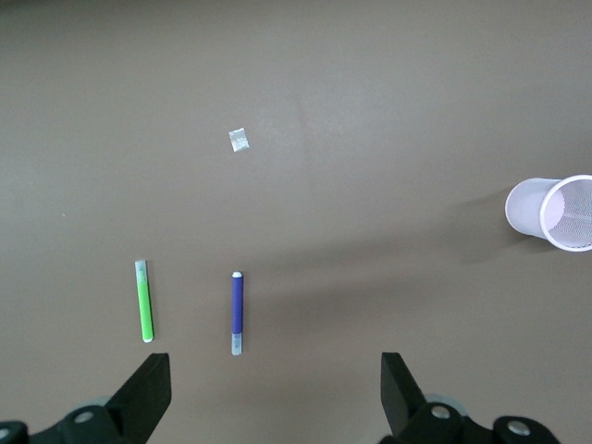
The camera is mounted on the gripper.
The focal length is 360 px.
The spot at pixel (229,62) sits 20.2 in from the camera.
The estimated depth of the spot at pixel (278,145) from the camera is 20.6 in.
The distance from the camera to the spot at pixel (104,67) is 20.7 in.
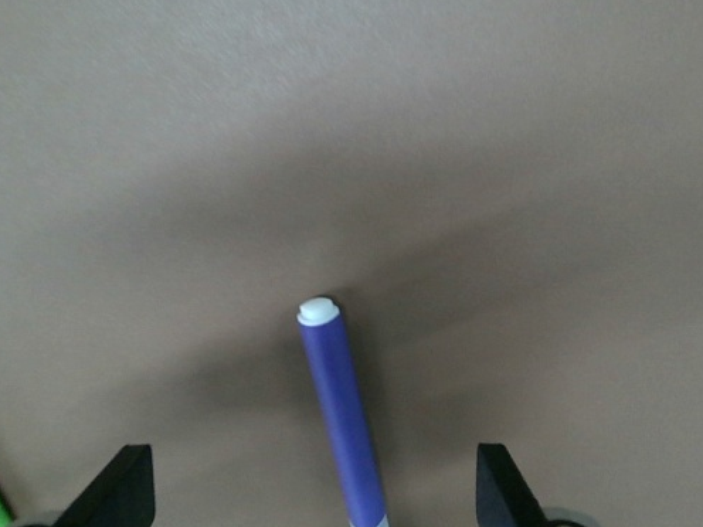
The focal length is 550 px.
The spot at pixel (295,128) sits 7.2 in from the camera.
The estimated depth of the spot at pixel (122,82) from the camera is 7.0 in.
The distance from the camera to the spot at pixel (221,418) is 8.5 in.
